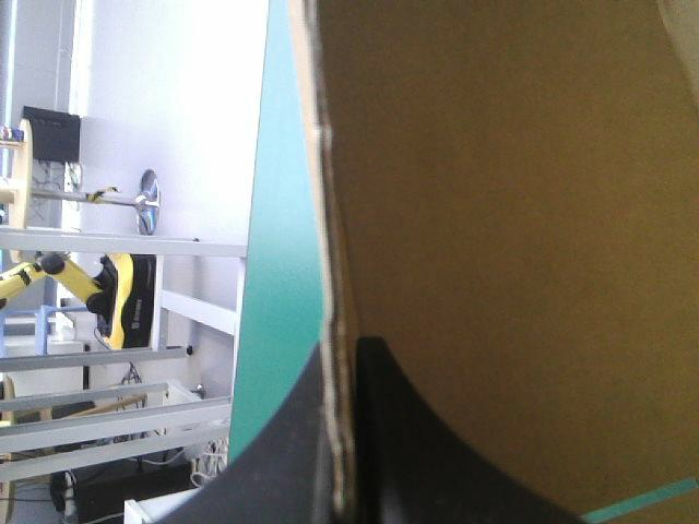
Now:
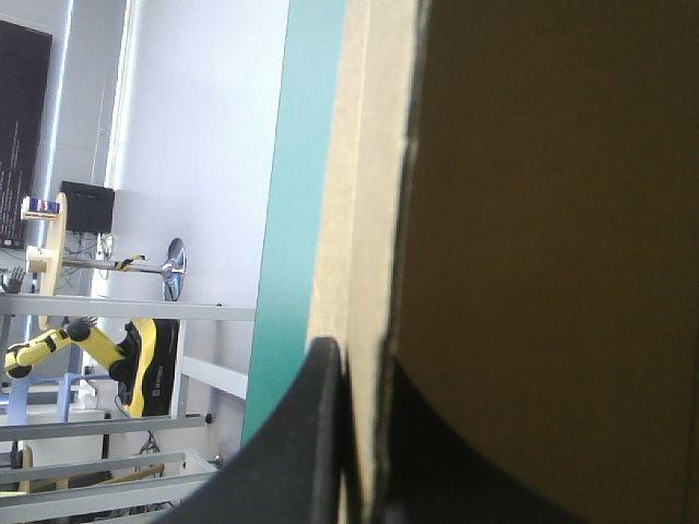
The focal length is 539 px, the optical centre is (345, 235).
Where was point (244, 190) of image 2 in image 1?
[219, 121]
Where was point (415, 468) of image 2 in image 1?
on the gripper
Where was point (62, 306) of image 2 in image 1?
[34, 240]
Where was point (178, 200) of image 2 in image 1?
[149, 130]
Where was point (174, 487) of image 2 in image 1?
[157, 417]
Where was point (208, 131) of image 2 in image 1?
[179, 56]
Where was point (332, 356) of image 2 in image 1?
on the gripper
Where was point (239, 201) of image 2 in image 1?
[215, 133]
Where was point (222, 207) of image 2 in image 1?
[196, 139]
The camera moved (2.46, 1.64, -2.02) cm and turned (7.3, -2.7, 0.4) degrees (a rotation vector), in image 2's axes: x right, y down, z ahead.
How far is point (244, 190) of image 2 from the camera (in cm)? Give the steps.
Match in image 1: (219, 121)
Lens distortion: small
Corrected for the turn = (219, 121) rotated by (-7.3, 2.7, -0.4) degrees = (247, 193)
Parallax in x = 247 − 244 = 3 px, too small to triangulate
Estimated depth ≈ 269.4 cm
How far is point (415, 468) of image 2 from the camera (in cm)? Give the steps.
Match in image 1: it moves with the camera, so can't triangulate
Estimated depth ≈ 6.9 cm
